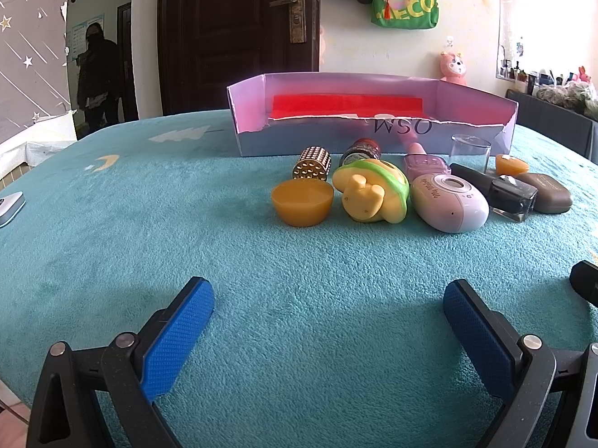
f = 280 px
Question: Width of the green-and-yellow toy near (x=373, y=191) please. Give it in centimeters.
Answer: 4.1 cm

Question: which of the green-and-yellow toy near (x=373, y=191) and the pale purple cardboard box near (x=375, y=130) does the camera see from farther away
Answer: the pale purple cardboard box

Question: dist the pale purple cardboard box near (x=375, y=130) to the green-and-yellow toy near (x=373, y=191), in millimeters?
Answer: 120 mm

